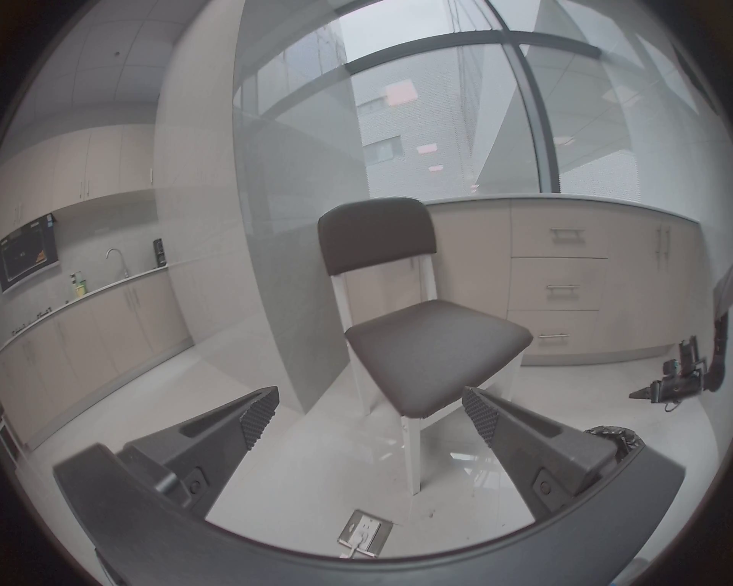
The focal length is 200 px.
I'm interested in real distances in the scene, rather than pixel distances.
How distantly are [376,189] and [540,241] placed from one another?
1.10m

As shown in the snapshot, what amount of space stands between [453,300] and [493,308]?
17.8 centimetres

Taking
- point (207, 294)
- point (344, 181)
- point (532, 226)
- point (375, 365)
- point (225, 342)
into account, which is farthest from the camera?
point (344, 181)

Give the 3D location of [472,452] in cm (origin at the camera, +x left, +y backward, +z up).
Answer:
(-35.8, -50.7, -53.4)

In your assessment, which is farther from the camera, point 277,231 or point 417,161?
point 417,161

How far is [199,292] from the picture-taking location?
2.746ft

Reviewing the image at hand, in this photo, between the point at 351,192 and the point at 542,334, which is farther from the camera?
the point at 351,192

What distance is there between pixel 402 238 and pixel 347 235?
181 millimetres

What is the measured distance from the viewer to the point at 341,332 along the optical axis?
1.06 m

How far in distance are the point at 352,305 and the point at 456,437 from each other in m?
0.77

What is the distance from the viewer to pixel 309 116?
0.72 m

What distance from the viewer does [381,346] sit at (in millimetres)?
453

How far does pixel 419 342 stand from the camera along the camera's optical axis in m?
0.44

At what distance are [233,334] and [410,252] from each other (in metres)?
0.83

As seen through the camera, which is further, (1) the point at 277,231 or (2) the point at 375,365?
(1) the point at 277,231

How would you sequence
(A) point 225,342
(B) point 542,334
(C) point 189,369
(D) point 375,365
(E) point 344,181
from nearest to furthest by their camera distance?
(D) point 375,365 → (B) point 542,334 → (A) point 225,342 → (E) point 344,181 → (C) point 189,369

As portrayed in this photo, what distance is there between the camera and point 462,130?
0.95 metres

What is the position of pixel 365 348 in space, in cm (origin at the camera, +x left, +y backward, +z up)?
(0.3, -46.5, -13.1)

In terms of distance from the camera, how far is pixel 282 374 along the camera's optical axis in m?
0.71

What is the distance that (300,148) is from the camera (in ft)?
2.31

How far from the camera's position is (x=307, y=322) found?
2.687ft

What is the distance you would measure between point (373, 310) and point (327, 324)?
0.24 metres

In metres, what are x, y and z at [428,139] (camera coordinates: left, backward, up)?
(-0.403, -1.063, 1.010)
